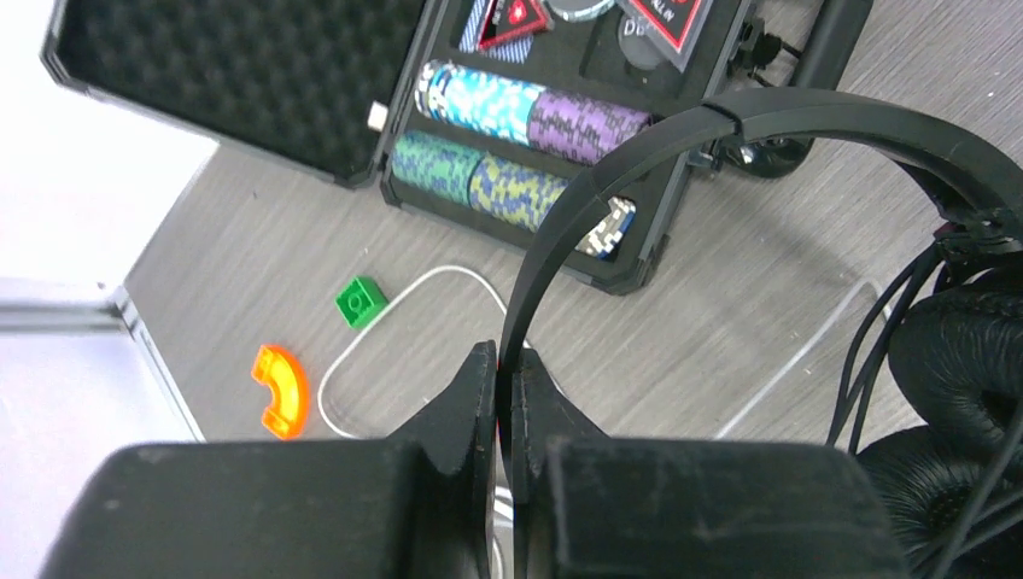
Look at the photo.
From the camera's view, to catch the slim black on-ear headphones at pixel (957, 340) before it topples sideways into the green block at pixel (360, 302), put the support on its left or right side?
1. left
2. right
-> 1
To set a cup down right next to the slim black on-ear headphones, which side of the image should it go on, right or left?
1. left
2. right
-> 2
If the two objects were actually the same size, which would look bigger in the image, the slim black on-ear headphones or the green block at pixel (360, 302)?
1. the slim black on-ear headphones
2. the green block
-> 1
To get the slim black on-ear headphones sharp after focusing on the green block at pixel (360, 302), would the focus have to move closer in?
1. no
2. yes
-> 2
